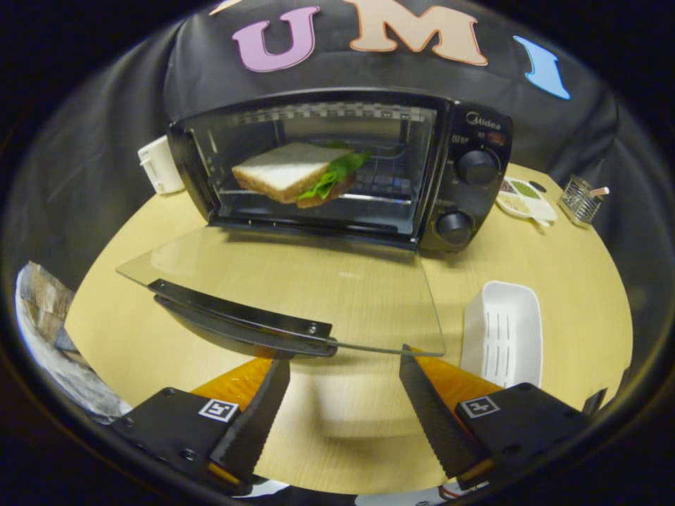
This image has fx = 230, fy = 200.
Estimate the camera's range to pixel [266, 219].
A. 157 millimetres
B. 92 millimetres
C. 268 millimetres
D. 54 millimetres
C
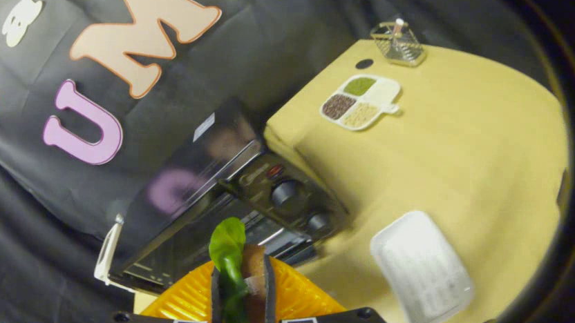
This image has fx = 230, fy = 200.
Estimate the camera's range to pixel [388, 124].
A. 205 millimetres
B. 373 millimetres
B
